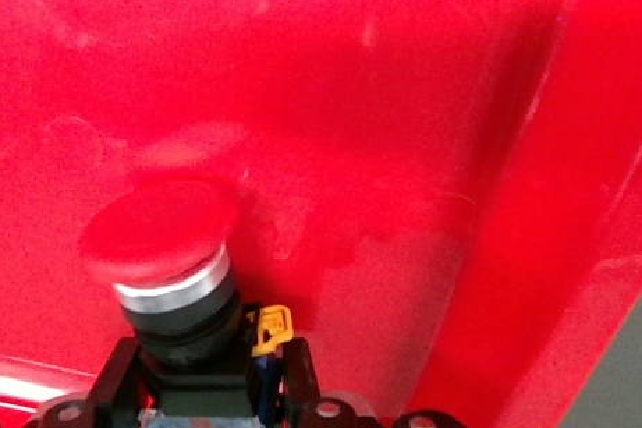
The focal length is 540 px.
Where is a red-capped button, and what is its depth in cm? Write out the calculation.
Position in the image: (165, 229)
Edge pixels: (84, 258), (236, 207)
Size in pixels = sqrt((236 - 84)^2 + (258 - 207)^2) = 160 px
Actual size ≈ 3.7 cm
Distance = focal length * actual size / size in pixels = 540 * 3.7 / 160 = 12.5 cm
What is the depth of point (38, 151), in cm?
14.4
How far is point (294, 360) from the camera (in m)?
0.143
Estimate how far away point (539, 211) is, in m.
0.122
